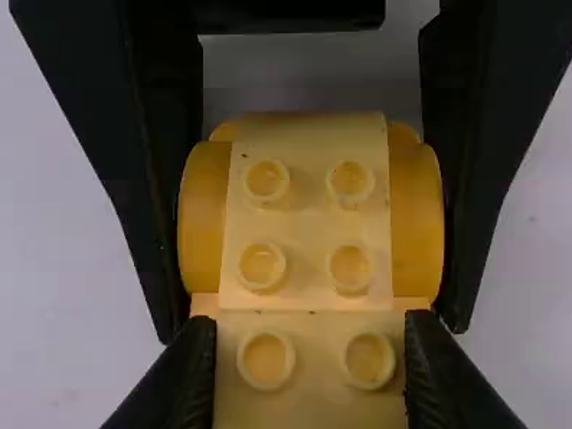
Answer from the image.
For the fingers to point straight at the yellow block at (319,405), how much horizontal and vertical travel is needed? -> You point straight at the yellow block at (319,405) after moving 0 millimetres right and 5 millimetres down.
